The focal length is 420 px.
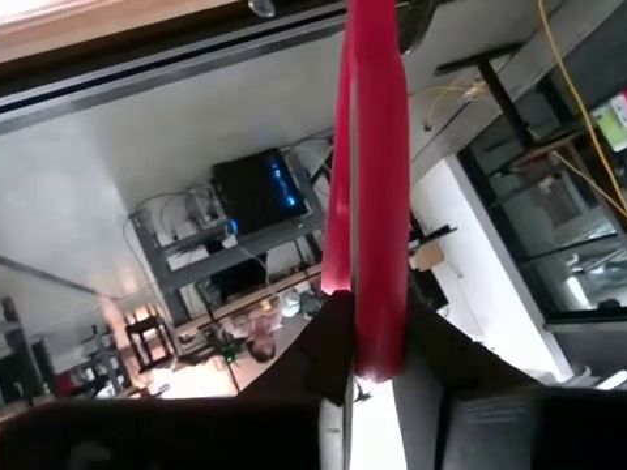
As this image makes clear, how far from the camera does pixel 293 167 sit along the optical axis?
8.855ft

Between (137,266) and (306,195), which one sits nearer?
(306,195)

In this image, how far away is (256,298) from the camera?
107.99 inches

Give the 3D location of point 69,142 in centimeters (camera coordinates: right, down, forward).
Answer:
(-102.8, -39.0, 182.4)

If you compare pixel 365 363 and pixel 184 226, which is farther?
pixel 184 226

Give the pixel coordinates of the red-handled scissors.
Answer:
(363, 196)

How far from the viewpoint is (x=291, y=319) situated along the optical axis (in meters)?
2.631

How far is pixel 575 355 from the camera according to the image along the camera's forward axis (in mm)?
4037

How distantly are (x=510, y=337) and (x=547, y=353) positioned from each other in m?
0.402

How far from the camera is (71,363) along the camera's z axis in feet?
11.167

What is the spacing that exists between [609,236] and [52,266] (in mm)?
4252

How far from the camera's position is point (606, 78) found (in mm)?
2996

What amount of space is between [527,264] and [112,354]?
12.923 ft

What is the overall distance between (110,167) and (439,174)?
3164mm

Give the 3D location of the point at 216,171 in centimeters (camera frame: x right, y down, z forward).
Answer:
(-57.2, -37.5, 253.4)

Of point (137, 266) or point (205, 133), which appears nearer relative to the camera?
point (205, 133)

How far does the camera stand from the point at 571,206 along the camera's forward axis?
11.456 ft

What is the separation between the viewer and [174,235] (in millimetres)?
2924
